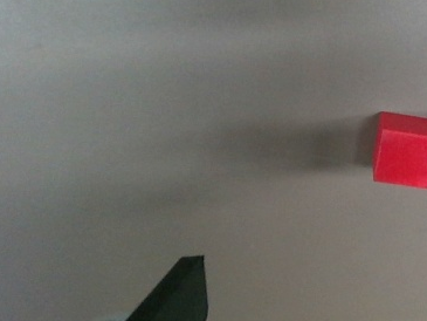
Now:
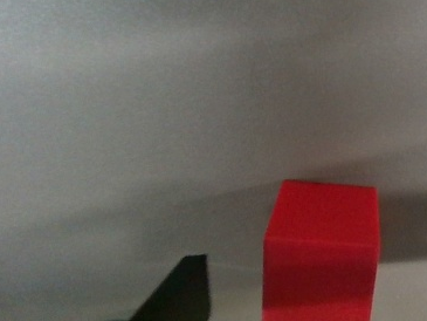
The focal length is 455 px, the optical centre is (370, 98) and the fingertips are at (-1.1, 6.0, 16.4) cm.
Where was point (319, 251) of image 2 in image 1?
[408, 138]
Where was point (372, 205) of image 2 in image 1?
out of view
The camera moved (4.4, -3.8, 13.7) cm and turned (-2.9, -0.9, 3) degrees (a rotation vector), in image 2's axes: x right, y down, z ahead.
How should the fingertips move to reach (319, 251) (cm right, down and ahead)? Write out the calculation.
In image 1: (408, 138)
Lens distortion: small
With the camera's turn undone = (408, 138) rotated by (2.9, 0.9, -3) degrees = (417, 113)
Parallax in y = 113 - 251 = -138 px
Pixels from centre = 113 - 98 = 15 px
Depth = (focal length * move down - pixels from centre * move ahead) / parallax = (455 * (-3.8) - 15 * 13.7) / (-138) = (-1729 - 205.5) / (-138) = -1934.5 / (-138) = 14.0 cm
Right of the camera = (x - centre x) * depth / focal length = (319 - 370) * 14.0 / 455 = -1.6 cm
Down from the camera = (y - centre y) * depth / focal length = (251 - 98) * 14.0 / 455 = 4.7 cm
Offset = (right, down, depth) - fingertips = (-1.6, 4.7, 14.0) - (-1.1, 6.0, 16.4) = (-0.5, -1.3, -2.4) cm
Would the fingertips close on that exact spot? maybe
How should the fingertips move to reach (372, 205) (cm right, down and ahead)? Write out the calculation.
In image 1: out of view, so can't triangulate
Depth ≈ 15.7 cm
Right of the camera = (x - centre x) * depth / focal length = (372 - 370) * 15.7 / 455 = 0.1 cm
Down from the camera = (y - centre y) * depth / focal length = (205 - 98) * 15.7 / 455 = 3.7 cm
Offset = (right, down, depth) - fingertips = (0.1, 3.7, 15.7) - (-1.1, 6.0, 16.4) = (1.2, -2.3, -0.7) cm
Would the fingertips close on that exact spot? no
